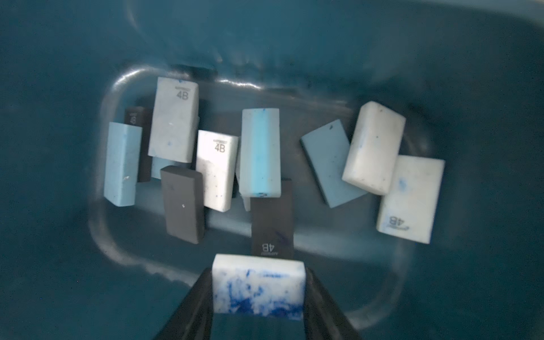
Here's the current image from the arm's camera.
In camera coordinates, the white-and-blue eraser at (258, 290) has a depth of 83 mm.
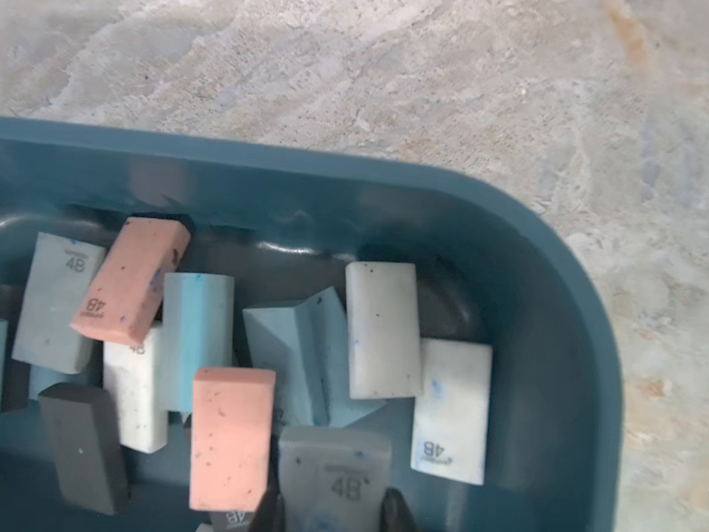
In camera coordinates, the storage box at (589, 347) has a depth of 92 mm.
